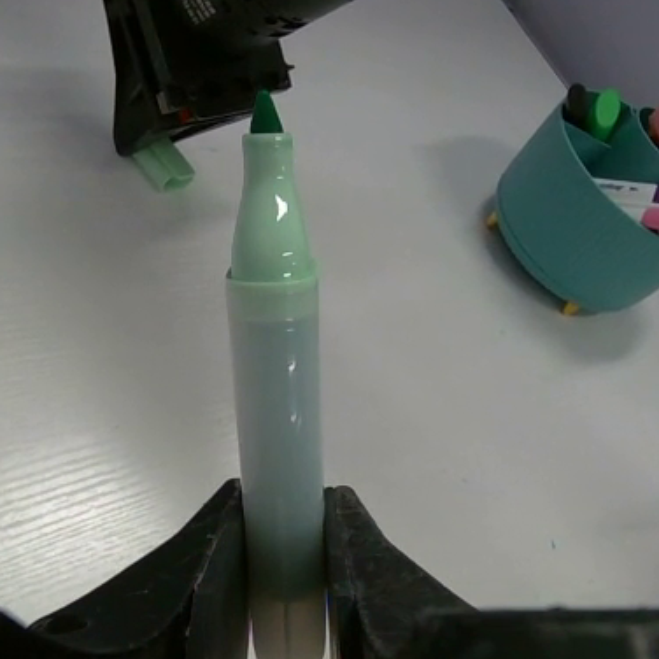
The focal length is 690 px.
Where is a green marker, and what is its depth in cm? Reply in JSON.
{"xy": [605, 109], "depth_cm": 44.4}
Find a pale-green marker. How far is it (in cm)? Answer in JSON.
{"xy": [274, 279], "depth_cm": 10.2}
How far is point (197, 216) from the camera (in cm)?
40.3
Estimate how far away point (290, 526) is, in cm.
11.7
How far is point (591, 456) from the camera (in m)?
0.451
